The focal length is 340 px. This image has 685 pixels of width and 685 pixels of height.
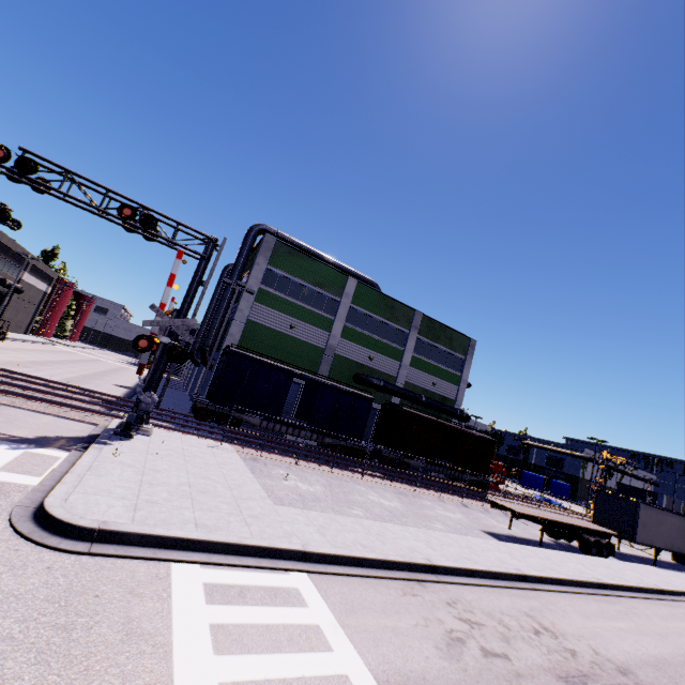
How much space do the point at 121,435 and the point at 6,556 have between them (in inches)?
322

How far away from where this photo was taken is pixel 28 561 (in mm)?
5215

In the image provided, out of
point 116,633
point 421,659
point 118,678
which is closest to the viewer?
point 118,678

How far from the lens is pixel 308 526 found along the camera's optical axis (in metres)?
9.56

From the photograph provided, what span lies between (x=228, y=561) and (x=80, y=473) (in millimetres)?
4447

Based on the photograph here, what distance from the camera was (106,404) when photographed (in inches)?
671

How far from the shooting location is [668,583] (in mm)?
16938

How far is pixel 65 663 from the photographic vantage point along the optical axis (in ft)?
12.5

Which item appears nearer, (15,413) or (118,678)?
(118,678)

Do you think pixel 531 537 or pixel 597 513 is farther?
pixel 597 513

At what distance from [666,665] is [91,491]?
14.3m

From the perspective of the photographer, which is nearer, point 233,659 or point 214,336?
point 233,659

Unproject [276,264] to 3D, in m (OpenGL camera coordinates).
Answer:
(-5.39, 6.36, -28.06)

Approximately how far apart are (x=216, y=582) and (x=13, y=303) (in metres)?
60.0

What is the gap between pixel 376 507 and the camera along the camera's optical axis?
15.9 metres

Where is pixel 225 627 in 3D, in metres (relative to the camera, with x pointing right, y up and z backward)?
(-1.75, -4.26, -5.11)

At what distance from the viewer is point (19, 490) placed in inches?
283

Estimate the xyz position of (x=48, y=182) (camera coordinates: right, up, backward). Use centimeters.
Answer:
(-1202, 654, -1401)

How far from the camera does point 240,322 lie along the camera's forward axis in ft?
86.5

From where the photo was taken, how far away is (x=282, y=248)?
28.3m

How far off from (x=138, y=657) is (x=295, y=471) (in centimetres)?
1300

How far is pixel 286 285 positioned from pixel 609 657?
2620 centimetres

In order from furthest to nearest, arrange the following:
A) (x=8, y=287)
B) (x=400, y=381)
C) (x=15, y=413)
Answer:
(x=8, y=287) > (x=400, y=381) > (x=15, y=413)
